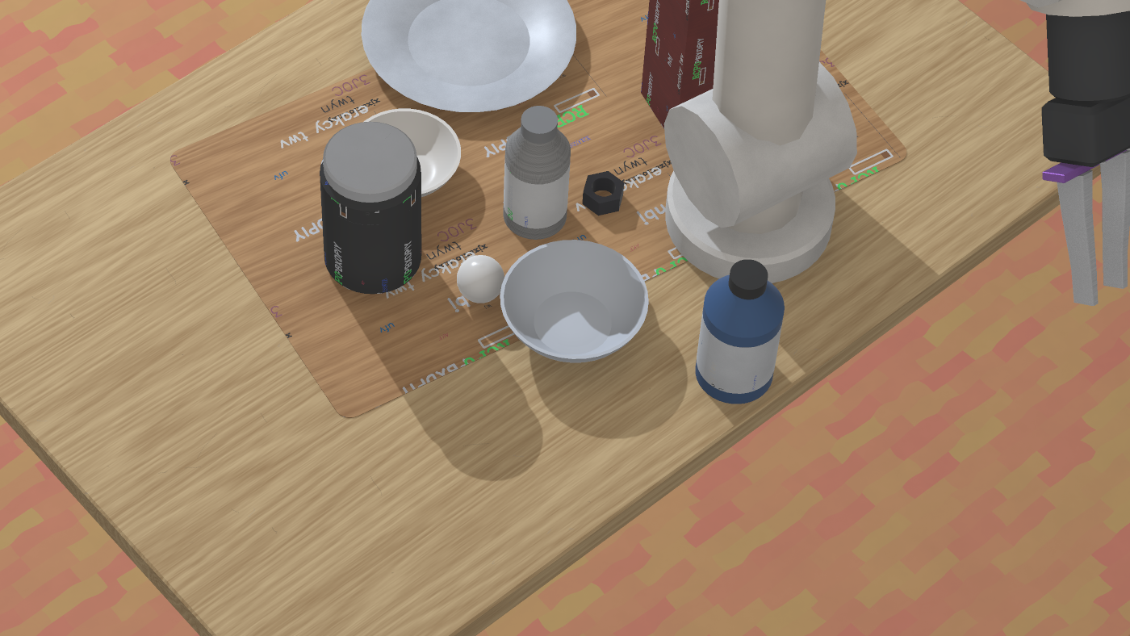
[request] What's the camera's distance to the plate near x=469, y=49? Round it.
[reply] 245 centimeters.
[request] Say the depth of the ball near x=480, y=278. Round it.
[reply] 226 centimeters.
[request] Quick one: depth of the nut near x=603, y=202? Round it.
[reply] 234 centimeters.
[request] how about the jar near x=371, y=207, is it farther than 500 centimeters from the camera
Reply YES or NO.
[reply] NO.
[request] For this image, determine the depth of point x=131, y=289. Round it.
[reply] 229 centimeters.
[request] Is point x=350, y=177 further away from the camera than point x=751, y=436? Reply YES or NO.
[reply] NO.
[request] Is it point x=730, y=280 or point x=65, y=78 that's closer to the camera?
[reply] Point x=730, y=280.
[request] At what distance from the camera does point x=451, y=85 appear? Round it.
[reply] 243 centimeters.
